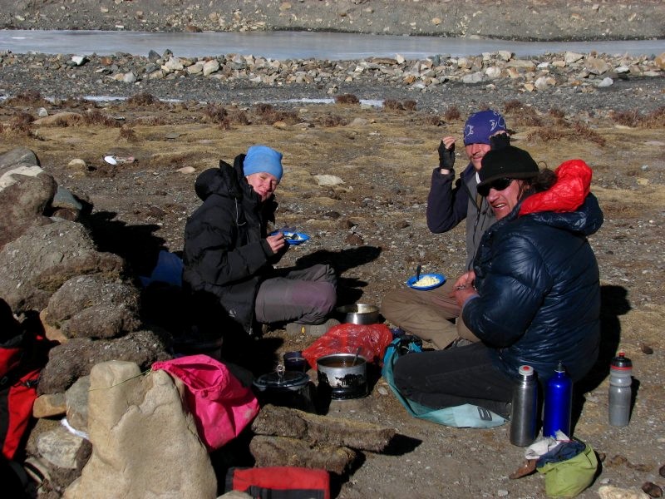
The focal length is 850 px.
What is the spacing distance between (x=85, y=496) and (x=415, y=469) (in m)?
1.63

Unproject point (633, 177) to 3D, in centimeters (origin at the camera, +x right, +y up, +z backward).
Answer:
(429, 102, -1213)

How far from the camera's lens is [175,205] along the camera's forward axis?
10188 mm

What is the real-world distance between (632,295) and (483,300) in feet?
10.8

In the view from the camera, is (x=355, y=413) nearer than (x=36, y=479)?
No

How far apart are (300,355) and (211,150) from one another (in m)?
8.88

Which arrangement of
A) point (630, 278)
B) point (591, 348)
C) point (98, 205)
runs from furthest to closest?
1. point (98, 205)
2. point (630, 278)
3. point (591, 348)

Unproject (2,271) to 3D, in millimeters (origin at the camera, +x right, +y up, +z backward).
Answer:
(-1891, -126, -4879)

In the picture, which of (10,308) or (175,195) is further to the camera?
(175,195)

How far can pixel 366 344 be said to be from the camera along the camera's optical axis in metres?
5.55

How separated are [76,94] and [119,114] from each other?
6160 millimetres

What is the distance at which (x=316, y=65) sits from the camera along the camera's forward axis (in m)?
32.1

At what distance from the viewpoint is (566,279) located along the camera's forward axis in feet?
14.0

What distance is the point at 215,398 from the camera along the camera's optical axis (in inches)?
153

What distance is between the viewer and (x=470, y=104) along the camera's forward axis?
70.8 ft

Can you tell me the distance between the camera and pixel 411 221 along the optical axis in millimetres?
9789

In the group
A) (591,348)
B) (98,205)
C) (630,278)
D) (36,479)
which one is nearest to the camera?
(36,479)

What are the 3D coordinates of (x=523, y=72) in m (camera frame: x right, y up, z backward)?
(6.45, 5.97, -28.81)

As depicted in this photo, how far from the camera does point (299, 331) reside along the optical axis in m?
6.06

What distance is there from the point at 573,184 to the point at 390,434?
1.54m

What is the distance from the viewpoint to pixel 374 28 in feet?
201

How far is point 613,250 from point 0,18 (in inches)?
2563

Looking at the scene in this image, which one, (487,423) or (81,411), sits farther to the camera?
(487,423)
